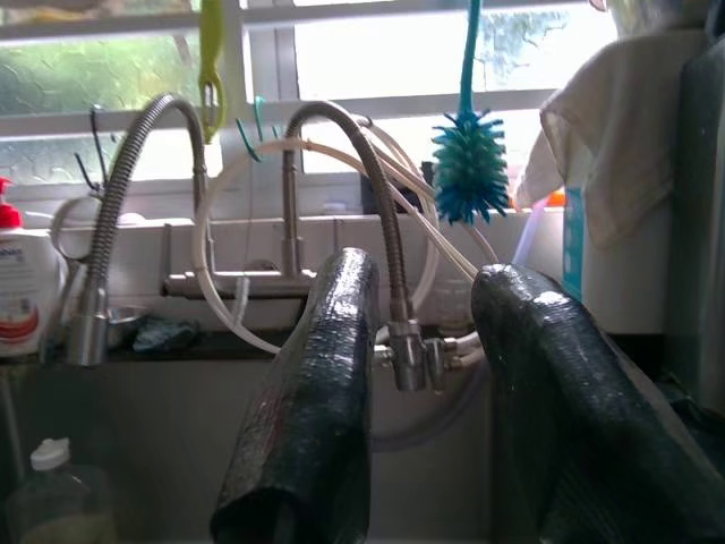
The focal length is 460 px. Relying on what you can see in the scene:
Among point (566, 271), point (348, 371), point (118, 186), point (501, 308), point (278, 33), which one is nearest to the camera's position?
point (348, 371)

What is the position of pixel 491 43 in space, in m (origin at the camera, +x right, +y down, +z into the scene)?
(0.153, -0.261, 0.544)

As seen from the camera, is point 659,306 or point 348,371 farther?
point 659,306

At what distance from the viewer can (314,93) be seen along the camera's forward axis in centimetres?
57.9

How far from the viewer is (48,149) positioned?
529 millimetres

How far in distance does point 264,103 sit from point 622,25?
34.7cm

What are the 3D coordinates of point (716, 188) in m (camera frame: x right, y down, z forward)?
(0.207, -0.043, 0.265)

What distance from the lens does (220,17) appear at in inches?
18.92

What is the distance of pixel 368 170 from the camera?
354mm

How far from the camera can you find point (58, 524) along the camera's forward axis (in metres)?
0.42

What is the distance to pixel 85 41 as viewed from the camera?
52.5 cm

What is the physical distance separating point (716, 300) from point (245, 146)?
1.358 feet

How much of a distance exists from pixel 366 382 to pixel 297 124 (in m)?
0.41

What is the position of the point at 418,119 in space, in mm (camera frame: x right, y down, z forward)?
(64, -163, 520)

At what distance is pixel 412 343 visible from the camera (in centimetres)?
33.2

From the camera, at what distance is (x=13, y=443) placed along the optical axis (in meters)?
0.48

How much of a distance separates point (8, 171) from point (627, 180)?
644mm

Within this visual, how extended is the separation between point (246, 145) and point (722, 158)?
37.4 cm

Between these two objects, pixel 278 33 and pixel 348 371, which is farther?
pixel 278 33

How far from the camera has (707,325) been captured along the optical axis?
0.27 m

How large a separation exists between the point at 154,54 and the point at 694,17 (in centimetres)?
54.9

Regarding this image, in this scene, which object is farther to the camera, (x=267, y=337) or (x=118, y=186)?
(x=267, y=337)

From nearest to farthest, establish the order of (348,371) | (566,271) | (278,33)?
1. (348,371)
2. (566,271)
3. (278,33)
